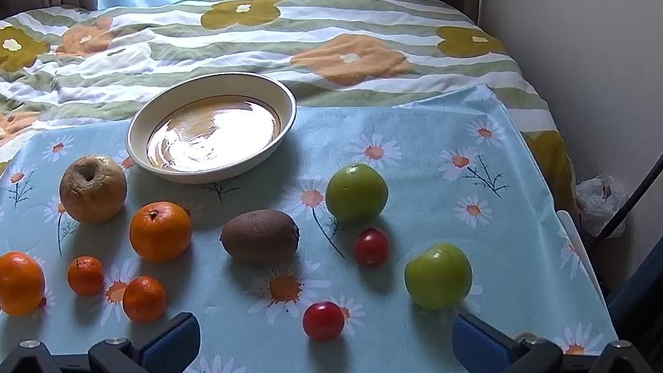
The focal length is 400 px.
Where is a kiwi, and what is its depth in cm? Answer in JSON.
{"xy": [265, 238], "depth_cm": 32.2}
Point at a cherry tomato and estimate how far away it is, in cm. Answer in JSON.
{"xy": [324, 319], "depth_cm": 28.2}
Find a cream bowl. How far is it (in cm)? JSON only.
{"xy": [239, 85], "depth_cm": 48.8}
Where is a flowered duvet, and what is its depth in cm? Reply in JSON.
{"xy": [9, 80], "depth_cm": 90.9}
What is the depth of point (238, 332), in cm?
29.9
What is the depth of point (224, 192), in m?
0.395
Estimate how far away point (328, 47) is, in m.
0.968
